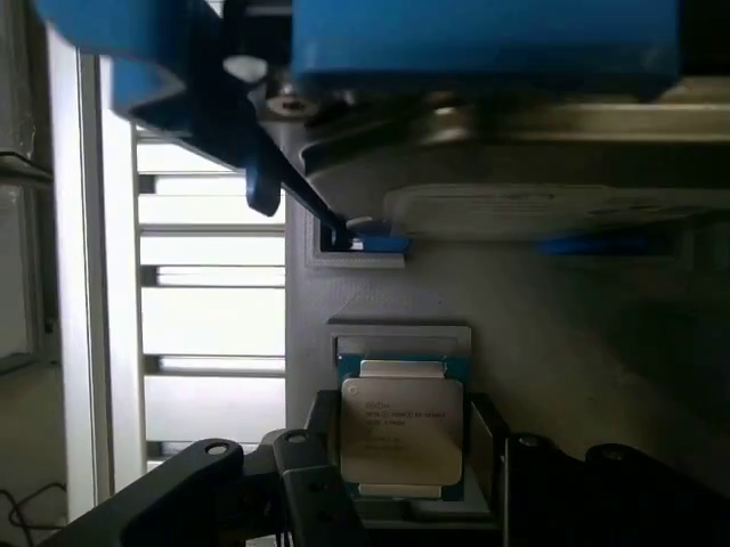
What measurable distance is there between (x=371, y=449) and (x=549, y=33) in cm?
13.1

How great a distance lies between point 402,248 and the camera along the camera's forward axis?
17.5 cm

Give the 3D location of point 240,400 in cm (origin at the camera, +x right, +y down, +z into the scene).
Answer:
(-5.5, 5.4, 19.7)

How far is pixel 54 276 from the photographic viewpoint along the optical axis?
1018 millimetres

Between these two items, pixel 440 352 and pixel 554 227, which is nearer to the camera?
pixel 554 227

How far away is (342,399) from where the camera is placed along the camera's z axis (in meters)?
0.142

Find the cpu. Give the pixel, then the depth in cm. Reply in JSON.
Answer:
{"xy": [402, 427], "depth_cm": 13.9}

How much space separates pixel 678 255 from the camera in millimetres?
142

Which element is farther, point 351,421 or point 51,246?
point 51,246

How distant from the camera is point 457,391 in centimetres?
14.0

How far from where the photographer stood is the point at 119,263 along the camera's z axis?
196mm

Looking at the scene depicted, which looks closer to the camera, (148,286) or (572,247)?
(572,247)

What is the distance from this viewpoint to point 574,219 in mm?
102

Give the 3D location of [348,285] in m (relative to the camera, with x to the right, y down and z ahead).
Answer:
(-0.006, 0.003, 0.185)

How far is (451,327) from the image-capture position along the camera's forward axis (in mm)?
176

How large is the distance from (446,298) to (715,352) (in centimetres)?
8.9

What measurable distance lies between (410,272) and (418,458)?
74 mm

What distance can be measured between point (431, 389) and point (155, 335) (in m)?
0.127
